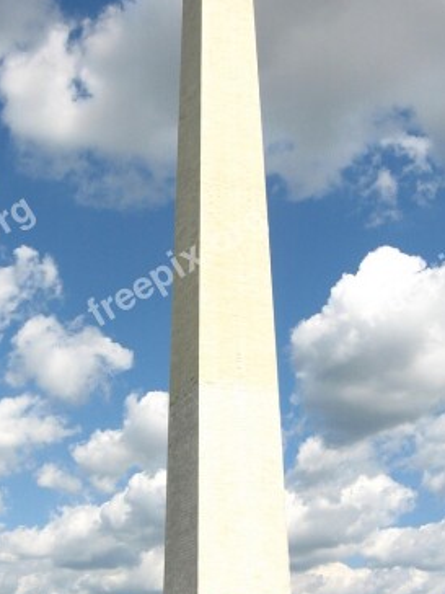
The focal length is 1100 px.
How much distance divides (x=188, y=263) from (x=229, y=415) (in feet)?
31.5

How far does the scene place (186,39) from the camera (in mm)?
71358

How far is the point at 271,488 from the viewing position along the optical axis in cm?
6294

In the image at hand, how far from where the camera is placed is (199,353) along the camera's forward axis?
62.9 m

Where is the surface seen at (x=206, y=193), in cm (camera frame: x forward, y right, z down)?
(6577, -97, -618)

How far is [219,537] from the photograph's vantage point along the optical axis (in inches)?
2376

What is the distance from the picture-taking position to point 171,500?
64327 millimetres

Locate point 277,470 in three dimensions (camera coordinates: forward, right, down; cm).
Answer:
(6365, 322, 1008)

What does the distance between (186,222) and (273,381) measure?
1096cm

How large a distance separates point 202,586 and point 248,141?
2690 cm

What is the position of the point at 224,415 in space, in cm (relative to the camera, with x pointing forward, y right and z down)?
(6250, 9, 673)

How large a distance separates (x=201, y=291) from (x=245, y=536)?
1414 cm

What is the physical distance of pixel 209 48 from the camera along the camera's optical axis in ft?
225

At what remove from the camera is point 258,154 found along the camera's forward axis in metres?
68.3

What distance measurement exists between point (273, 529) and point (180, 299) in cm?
1472

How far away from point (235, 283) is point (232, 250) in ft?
6.60

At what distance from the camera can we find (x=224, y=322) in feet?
210

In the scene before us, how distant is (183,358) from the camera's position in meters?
65.1
